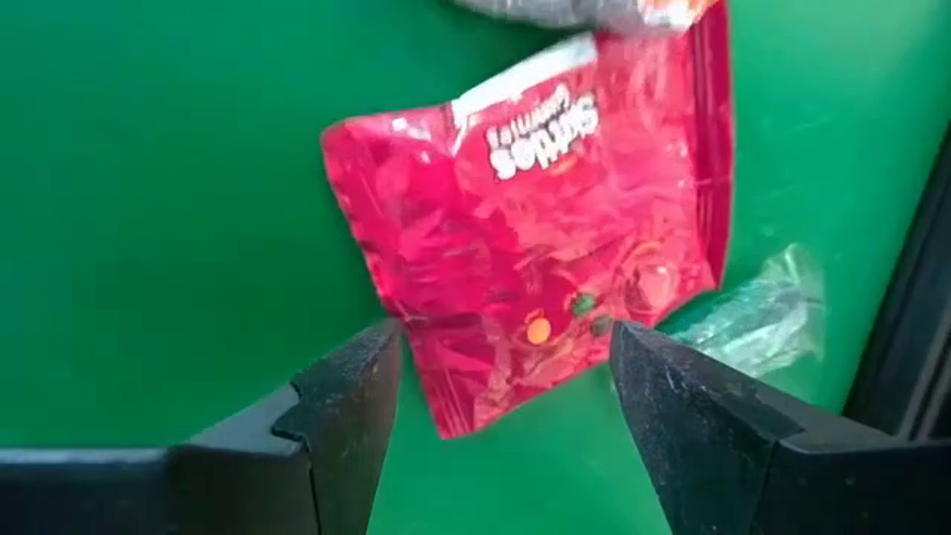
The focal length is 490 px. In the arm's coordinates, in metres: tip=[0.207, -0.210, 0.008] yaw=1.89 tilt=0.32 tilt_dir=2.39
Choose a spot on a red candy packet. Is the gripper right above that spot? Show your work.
Red candy packet: at (550, 223)
Going straight down, the gripper lands at: (511, 339)
Offset right in the picture ≈ 0.008 m
Offset up in the picture ≈ 0.028 m
Picture right, in the arm's axes = (cos(yaw), sin(yaw)) = (cos(1.89), sin(1.89)) = (-0.314, 0.949)
Picture up, in the arm's axes = (-sin(yaw), cos(yaw)) = (-0.949, -0.314)
Move = offset right × picture right + offset up × picture up = 0.008 × (-0.314, 0.949) + 0.028 × (-0.949, -0.314) = (-0.029, -0.001) m
Target = tip + move = (0.207, -0.210) + (-0.029, -0.001) = (0.178, -0.211) m
Distance to move = √((-0.029)² + (-0.001)²) = 0.029 m
Lined up (within 0.02 m)? 0.029 ≥ 0.02, so no
